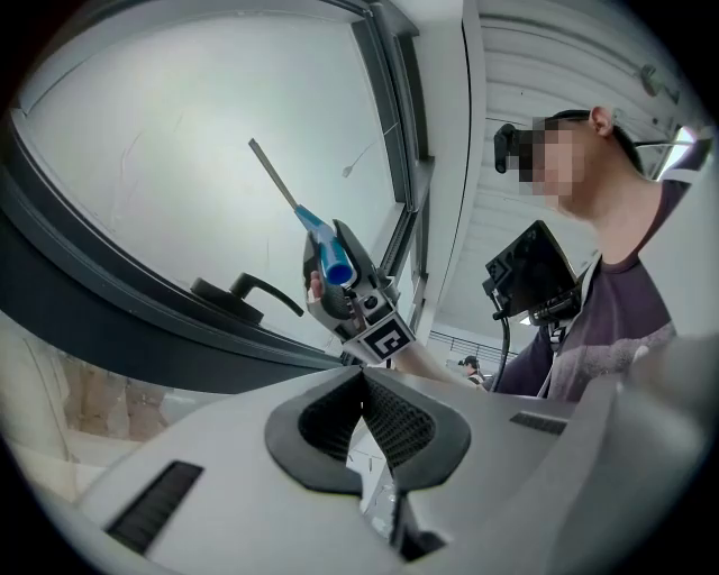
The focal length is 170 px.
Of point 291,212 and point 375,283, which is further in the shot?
point 291,212

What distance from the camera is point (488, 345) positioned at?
3486 mm

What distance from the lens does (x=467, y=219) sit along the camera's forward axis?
148.5cm

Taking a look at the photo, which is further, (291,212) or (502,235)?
(502,235)

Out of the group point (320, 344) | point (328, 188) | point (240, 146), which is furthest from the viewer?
point (320, 344)

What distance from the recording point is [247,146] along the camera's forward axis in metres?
0.189

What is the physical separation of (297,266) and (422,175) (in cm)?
107.2

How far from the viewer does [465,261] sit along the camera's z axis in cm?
218.7

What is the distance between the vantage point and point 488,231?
1.660 m

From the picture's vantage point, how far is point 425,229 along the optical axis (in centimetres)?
175.0

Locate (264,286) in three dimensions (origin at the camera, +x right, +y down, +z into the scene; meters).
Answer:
(-0.148, 0.002, 0.243)

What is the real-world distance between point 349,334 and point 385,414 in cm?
11.6

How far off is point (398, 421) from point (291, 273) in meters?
0.332

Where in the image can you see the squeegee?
[303,220]

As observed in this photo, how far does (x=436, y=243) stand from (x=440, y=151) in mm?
1043

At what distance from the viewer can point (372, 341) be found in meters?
0.190

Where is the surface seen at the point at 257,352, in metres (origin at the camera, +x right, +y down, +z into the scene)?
(-0.148, 0.097, 0.216)

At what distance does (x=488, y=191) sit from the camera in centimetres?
129.0
